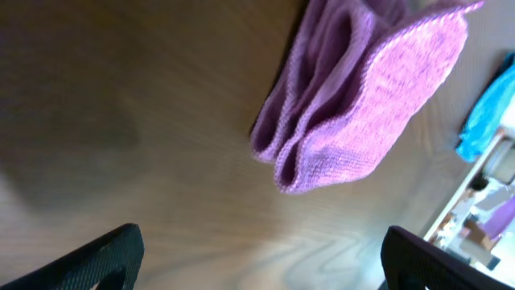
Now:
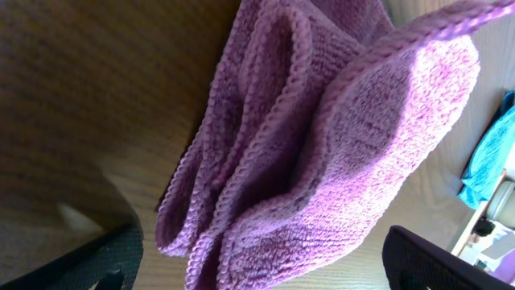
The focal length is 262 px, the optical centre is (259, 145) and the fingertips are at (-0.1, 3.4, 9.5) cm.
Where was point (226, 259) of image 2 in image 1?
[300, 159]
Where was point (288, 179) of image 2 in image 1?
[336, 109]
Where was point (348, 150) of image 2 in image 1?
[373, 93]
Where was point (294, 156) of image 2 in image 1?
[341, 96]
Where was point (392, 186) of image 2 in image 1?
[398, 125]
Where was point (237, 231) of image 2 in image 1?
[306, 142]
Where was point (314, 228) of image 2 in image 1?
[343, 153]
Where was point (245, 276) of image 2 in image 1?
[307, 173]
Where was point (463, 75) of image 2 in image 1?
[454, 40]
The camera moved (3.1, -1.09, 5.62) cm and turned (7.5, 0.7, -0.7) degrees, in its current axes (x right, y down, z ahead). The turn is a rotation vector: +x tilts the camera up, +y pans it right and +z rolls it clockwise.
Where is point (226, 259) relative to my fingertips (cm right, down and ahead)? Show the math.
In image 1: (300, 159)
Lens distortion: small
With the camera's turn undone = (300, 159) rotated by (-7.5, -0.7, 0.7) degrees = (297, 194)
Parallax in x = 297 − 226 = 71 px
Pixels from centre = 297 − 259 = 38 px
Depth = (focal length × move right − pixels from centre × move ahead) / parallax = (262 × 3.1 − 38 × 5.62) / 71 = (812.2 − 213.56) / 71 = 598.64 / 71 = 8.4 cm
Right of the camera = (x − centre x) × depth / focal length = (226 − 259) × 8.4 / 262 = -1.1 cm
Down from the camera = (y − centre y) × depth / focal length = (259 − 145) × 8.4 / 262 = 3.7 cm
From the fingertips = (right, down, depth) − fingertips = (-1.1, 3.7, 8.4) − (-0.1, 3.4, 9.5) = (-1.0, 0.3, -1.1) cm
Between the fingers? yes
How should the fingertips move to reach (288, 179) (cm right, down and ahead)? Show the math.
In image 1: (336, 109)
Lens distortion: small
With the camera's turn undone = (336, 109) rotated by (-7.5, -0.7, 0.7) degrees = (332, 144)
Parallax in x = 332 − 288 = 44 px
Pixels from centre = 332 − 259 = 73 px
Depth = (focal length × move right − pixels from centre × move ahead) / parallax = (262 × 3.1 − 73 × 5.62) / 44 = (812.2 − 410.26) / 44 = 401.94 / 44 = 9.1 cm
Right of the camera = (x − centre x) × depth / focal length = (288 − 259) × 9.1 / 262 = 1.0 cm
Down from the camera = (y − centre y) × depth / focal length = (179 − 145) × 9.1 / 262 = 1.2 cm
From the fingertips = (right, down, depth) − fingertips = (1.0, 1.2, 9.1) − (-0.1, 3.4, 9.5) = (1.1, -2.2, -0.4) cm
Between the fingers? no
